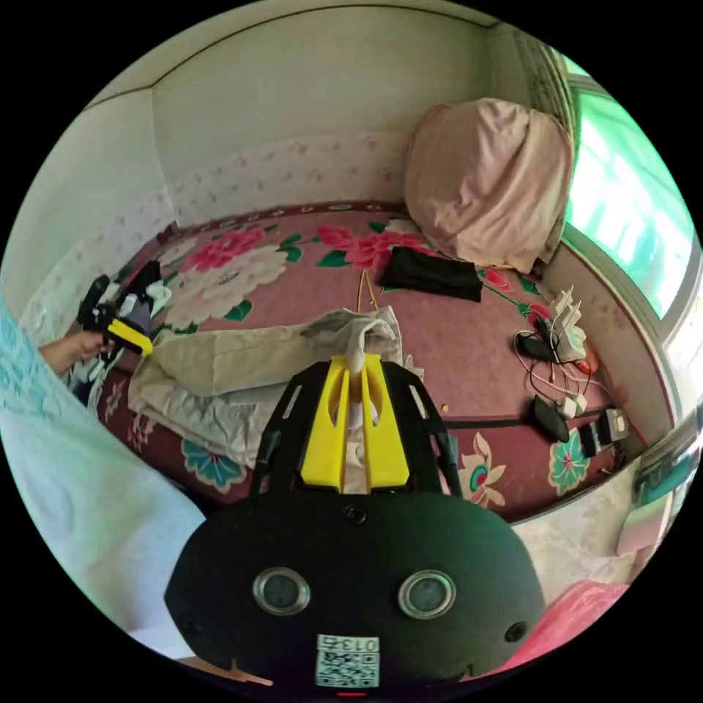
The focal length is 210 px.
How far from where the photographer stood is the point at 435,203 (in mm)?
714

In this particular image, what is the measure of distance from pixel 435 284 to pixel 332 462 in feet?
1.960

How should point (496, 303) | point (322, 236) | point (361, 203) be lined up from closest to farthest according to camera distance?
1. point (496, 303)
2. point (322, 236)
3. point (361, 203)

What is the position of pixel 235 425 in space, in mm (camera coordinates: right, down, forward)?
(-209, 118, 319)

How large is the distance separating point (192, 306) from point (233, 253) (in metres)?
0.410

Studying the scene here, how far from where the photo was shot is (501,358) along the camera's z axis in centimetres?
42.2

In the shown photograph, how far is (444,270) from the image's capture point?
1.907ft

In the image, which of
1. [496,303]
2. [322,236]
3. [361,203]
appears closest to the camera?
[496,303]

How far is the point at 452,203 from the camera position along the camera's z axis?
65.3 centimetres

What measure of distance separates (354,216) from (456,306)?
0.890 m

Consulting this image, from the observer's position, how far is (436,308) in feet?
1.735

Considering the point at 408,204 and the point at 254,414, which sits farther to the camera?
the point at 408,204

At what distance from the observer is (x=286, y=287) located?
607 millimetres

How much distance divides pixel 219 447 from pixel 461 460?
427mm

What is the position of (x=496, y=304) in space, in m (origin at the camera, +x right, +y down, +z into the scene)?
(0.454, -0.170, 0.547)

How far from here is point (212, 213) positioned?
1279mm

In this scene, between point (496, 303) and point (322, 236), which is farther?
point (322, 236)

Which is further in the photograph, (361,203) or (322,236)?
(361,203)

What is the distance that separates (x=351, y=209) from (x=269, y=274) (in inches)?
33.13

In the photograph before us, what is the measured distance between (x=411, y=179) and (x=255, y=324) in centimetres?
117.0

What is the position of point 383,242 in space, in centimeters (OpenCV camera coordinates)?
(13.0, -50.3, 80.8)

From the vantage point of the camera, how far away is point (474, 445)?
0.317 meters

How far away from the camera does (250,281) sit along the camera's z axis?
0.645m
